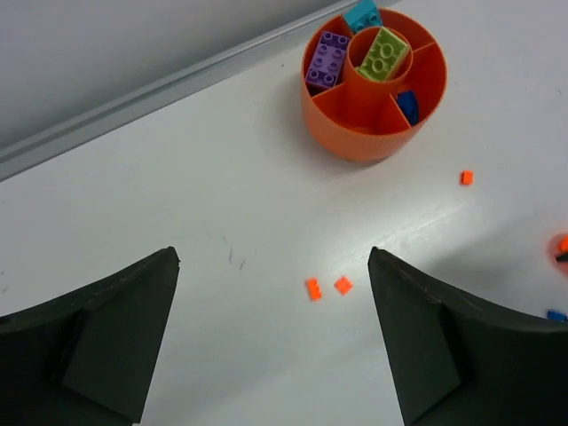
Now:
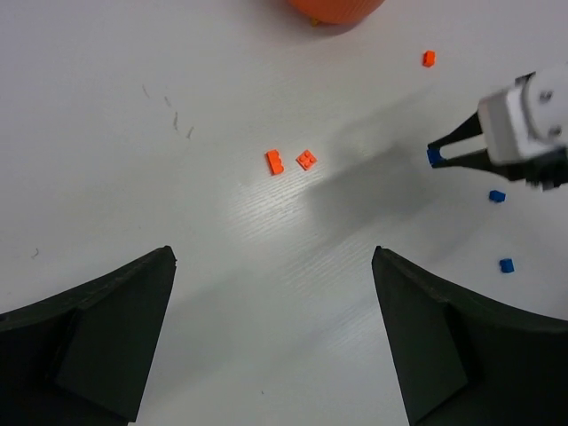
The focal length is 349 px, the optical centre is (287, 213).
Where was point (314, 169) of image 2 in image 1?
[350, 294]
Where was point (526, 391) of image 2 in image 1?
on the gripper
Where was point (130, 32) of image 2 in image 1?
[198, 186]
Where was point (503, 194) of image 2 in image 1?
[563, 316]
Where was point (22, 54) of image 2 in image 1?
[125, 212]
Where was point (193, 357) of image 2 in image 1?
out of view
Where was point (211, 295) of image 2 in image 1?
[256, 411]
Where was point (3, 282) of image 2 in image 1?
hidden
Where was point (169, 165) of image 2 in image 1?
[225, 294]
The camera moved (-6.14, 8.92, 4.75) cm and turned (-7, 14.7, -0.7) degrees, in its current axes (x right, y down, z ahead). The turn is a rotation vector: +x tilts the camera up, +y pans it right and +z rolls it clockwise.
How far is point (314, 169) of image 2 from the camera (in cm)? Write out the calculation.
Same point in image 1: (350, 294)
Lens distortion: small
Without the rotation = (350, 294) rotated by (7, -14.7, 0.7) degrees = (259, 249)
Shift in y = 249 - 169 = 80 px
Pixels from centre = 249 - 213 = 36 px
Depth = (focal length × move down - pixels from centre × move ahead) / shift = (349 × 8.92 - 36 × 4.75) / 80 = (3113.08 - 171) / 80 = 2942.08 / 80 = 36.8 cm
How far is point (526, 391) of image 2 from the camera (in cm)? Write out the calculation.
Same point in image 1: it moves with the camera, so can't triangulate
Depth ≈ 5.8 cm
